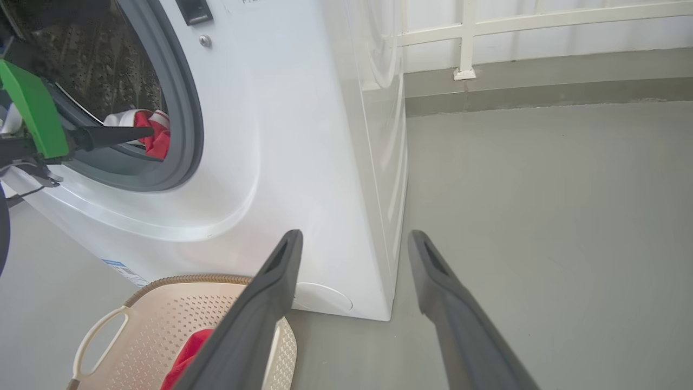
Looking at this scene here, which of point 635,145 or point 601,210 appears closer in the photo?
point 601,210

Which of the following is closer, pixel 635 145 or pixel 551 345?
pixel 551 345

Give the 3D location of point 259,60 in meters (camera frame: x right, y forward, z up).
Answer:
(-0.054, 0.165, 0.083)

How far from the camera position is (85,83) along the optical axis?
403mm

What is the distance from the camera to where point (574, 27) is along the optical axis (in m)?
0.752

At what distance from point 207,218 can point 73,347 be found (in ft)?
1.606

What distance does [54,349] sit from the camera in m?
0.498

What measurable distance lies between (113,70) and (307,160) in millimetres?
501

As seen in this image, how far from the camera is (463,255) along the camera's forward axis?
46.4cm

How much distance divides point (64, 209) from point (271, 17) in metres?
0.462

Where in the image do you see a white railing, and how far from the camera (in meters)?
(465, 43), 0.747 meters

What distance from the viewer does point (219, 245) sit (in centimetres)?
33.9

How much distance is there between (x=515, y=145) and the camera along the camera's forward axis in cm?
65.1

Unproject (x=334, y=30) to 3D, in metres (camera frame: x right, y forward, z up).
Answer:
(-0.007, 0.160, 0.099)

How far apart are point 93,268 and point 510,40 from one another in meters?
1.353

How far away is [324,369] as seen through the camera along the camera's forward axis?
1.234 ft

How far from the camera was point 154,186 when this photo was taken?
312 mm

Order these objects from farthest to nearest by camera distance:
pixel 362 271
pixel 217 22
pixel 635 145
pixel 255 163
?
pixel 635 145
pixel 362 271
pixel 255 163
pixel 217 22
